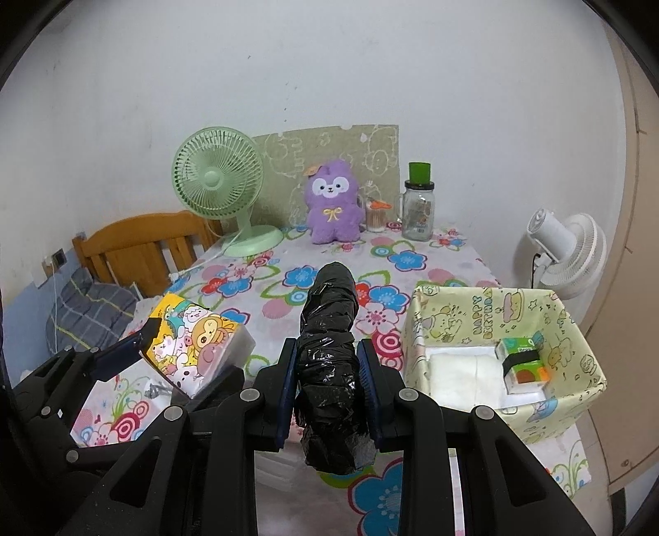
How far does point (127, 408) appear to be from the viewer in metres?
0.245

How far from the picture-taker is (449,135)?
0.557 meters

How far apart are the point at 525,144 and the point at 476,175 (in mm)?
225

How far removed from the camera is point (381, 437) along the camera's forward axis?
63 millimetres

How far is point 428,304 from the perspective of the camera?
26.4 centimetres

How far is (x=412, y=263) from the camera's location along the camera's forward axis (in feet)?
1.644

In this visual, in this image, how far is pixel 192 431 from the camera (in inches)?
2.39

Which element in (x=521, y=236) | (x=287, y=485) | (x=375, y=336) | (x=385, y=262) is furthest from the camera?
(x=521, y=236)

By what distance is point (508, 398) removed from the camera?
0.211m

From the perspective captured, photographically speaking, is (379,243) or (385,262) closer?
(385,262)

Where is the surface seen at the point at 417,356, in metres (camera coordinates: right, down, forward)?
(0.072, 0.059, 0.188)

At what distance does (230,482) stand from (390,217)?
2.387 ft

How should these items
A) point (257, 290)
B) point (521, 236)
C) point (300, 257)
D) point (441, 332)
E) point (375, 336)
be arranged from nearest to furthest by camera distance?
1. point (441, 332)
2. point (375, 336)
3. point (257, 290)
4. point (300, 257)
5. point (521, 236)

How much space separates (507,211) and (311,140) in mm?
640

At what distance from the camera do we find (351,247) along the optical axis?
58.7cm

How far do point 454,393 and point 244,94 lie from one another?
0.804 m

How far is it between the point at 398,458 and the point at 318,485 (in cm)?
8.1

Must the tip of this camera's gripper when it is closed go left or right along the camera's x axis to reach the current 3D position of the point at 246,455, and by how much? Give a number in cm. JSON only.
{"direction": "left", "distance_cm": 2.2}

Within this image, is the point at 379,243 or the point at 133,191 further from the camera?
the point at 133,191

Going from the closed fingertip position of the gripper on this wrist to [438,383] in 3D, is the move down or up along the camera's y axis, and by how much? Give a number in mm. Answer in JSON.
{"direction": "down", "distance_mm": 68}

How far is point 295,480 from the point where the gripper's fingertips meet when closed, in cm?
16.6

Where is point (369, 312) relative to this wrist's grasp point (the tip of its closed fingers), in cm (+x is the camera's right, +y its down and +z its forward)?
(6.4, 1.0, 25.8)

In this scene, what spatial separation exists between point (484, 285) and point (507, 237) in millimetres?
446

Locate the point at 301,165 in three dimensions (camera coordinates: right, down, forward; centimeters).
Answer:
(-7.2, -32.6, 65.4)

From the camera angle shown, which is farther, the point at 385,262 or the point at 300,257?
the point at 300,257

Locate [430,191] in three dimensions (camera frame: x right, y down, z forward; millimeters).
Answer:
(238, -210, 526)

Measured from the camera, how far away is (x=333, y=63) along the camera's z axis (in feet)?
1.586
